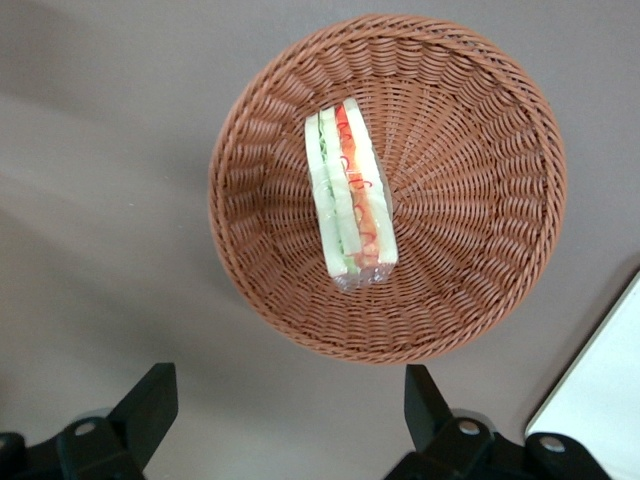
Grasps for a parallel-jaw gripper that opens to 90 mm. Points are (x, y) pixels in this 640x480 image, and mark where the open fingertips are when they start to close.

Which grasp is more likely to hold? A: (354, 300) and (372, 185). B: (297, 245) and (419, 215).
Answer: B

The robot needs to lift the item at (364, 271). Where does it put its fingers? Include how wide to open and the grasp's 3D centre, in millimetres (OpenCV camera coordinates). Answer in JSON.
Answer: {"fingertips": [[299, 225], [408, 201]], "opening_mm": 79, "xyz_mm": [22, -22, 278]}

